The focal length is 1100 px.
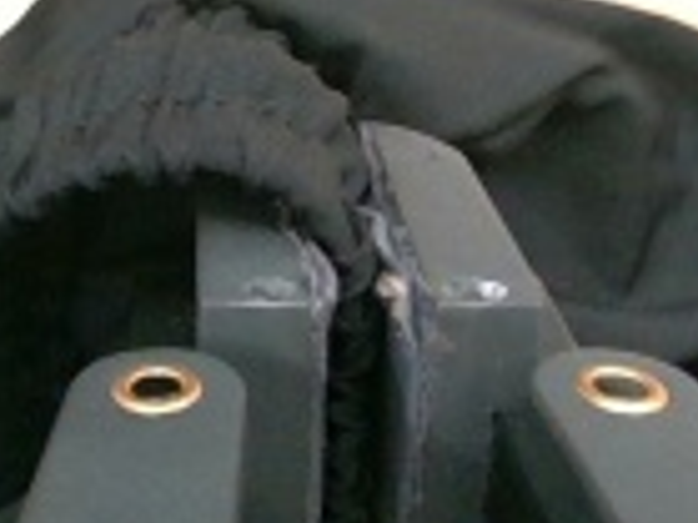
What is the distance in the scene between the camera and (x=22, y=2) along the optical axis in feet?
0.902

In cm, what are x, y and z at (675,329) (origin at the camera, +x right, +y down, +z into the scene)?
(6.1, 1.2, 21.7)

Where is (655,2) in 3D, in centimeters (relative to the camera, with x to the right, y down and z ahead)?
(7.4, -6.4, 27.2)

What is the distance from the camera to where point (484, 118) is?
219mm

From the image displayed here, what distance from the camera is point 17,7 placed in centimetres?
27.5

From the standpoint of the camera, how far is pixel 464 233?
3.52 inches

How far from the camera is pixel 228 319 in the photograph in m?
0.079

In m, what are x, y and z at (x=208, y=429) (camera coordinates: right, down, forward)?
(-0.009, 0.010, 0.067)

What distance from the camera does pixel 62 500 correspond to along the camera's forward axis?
6.1 cm

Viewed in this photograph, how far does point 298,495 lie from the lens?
0.081 m

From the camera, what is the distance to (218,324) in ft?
0.258

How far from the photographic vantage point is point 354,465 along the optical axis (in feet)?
0.291
